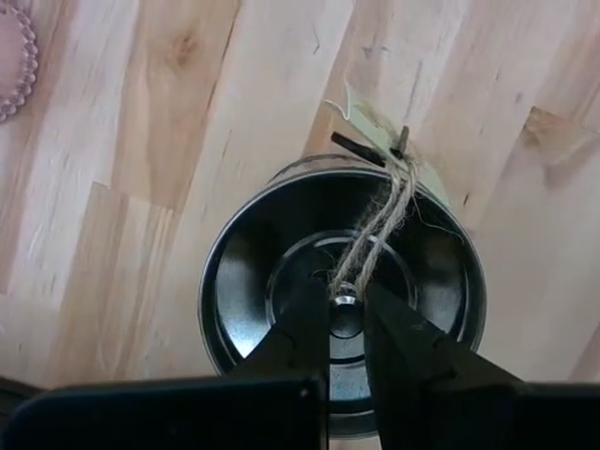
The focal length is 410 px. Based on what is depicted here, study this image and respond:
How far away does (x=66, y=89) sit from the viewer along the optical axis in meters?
0.19

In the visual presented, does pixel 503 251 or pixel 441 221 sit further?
pixel 503 251

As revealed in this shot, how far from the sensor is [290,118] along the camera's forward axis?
0.19m

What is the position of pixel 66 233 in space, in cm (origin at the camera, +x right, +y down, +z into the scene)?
(-11.5, 0.4, 20.4)

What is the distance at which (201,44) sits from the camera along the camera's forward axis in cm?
18.6

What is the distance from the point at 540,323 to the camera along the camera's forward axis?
0.22 meters

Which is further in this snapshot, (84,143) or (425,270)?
(84,143)

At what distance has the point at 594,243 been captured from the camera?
20.7 centimetres

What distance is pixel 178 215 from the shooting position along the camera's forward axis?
20.3 cm

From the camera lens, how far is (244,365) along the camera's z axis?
6.4cm

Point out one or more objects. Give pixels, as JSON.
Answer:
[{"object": "twine", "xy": [379, 225]}, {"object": "silvery round holder", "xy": [345, 320]}]

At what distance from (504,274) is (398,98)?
4.27 inches

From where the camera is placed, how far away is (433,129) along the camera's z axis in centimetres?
19.4

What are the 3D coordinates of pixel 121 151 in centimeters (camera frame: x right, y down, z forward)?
(-8.5, -3.5, 19.6)

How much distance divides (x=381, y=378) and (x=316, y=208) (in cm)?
5.3

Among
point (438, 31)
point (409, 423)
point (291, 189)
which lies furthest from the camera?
point (438, 31)

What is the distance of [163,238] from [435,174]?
0.14 metres

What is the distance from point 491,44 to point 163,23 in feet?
0.50
